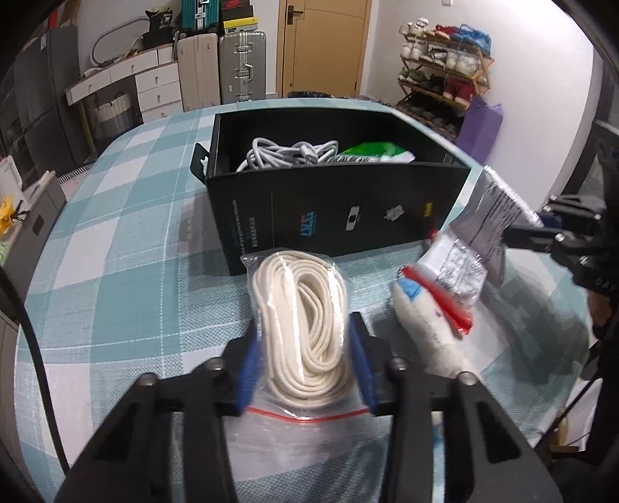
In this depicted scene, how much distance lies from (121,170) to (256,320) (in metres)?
0.32

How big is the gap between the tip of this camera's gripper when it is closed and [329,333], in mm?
27

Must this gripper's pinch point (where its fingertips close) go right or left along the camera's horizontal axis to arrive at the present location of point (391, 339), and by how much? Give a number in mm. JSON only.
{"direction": "right", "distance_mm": 50}

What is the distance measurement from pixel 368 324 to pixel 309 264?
0.05 m

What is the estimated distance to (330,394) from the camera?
95 millimetres

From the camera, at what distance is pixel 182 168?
0.785 feet

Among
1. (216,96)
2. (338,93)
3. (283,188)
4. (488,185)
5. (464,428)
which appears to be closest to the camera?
(464,428)

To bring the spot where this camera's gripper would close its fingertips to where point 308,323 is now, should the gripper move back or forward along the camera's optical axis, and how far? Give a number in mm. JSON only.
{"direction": "back", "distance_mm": 22}

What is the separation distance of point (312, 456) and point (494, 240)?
0.19 m

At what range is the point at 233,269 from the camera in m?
0.15

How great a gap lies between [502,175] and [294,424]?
170.2 cm

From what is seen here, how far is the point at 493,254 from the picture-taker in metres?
0.15

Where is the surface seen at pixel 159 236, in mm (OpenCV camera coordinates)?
(-122, -17, 168)

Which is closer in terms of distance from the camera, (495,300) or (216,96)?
(495,300)

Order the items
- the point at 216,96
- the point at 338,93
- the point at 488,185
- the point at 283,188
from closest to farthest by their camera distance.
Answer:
the point at 283,188 < the point at 488,185 < the point at 216,96 < the point at 338,93

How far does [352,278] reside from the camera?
157 mm

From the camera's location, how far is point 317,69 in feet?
5.97

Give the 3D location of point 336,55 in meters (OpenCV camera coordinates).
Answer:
(0.279, -2.025, 1.730)

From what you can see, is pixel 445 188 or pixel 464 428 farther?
pixel 445 188

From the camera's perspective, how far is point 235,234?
124 millimetres

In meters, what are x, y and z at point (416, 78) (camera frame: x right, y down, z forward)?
(0.768, -1.265, 1.194)

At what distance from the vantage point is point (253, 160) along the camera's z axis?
0.13 metres

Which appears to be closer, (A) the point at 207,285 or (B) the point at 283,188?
(B) the point at 283,188

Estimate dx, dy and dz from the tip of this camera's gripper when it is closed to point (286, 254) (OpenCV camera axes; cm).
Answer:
(-1.2, -3.6, 0.0)

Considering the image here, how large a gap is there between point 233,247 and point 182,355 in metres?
0.07

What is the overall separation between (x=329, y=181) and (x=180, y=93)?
1.87 metres

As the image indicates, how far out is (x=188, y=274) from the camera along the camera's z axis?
0.15 meters
